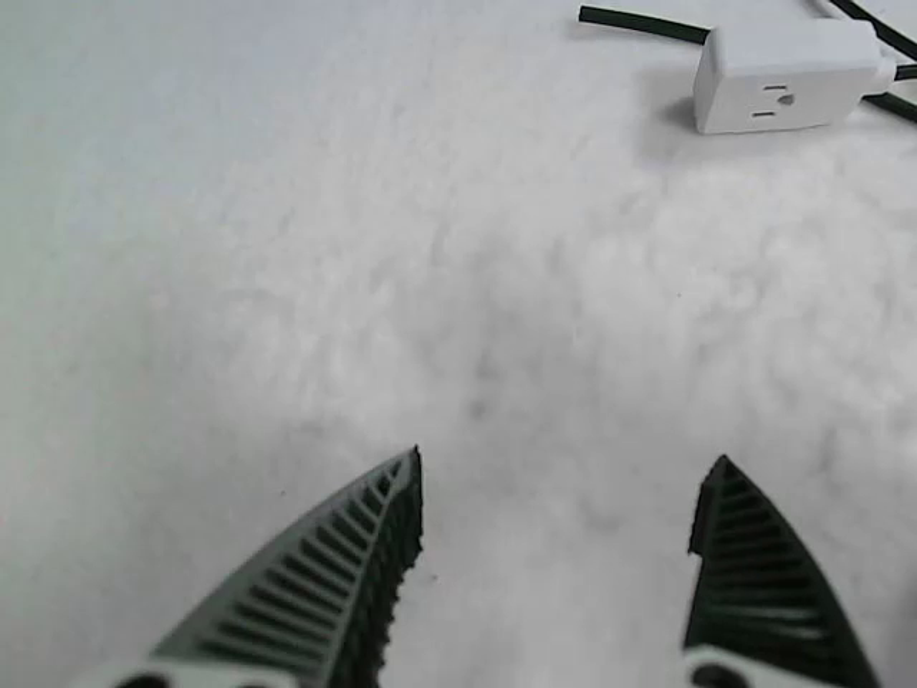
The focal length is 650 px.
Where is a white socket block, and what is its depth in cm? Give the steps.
Pixel: (787, 75)
Edge pixels: (694, 83), (895, 66)
Span in the image = sqrt((895 - 694)^2 + (83 - 66)^2) = 202 px
True span ≈ 5.4 cm
Distance = focal length * true span / span in the image = 650 * 5.4 / 202 = 17.4 cm
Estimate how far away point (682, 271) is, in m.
0.174
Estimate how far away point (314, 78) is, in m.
0.207
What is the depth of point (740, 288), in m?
0.171
